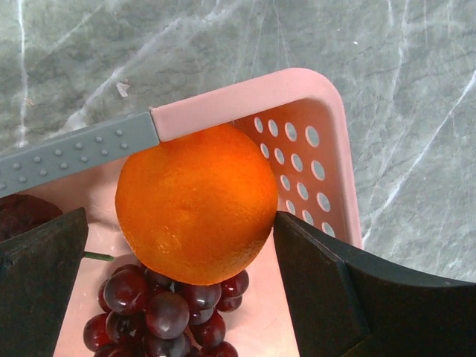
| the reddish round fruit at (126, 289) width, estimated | 0.8 in |
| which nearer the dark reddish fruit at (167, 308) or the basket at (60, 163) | The basket |
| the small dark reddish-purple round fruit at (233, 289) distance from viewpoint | 7.4 in |
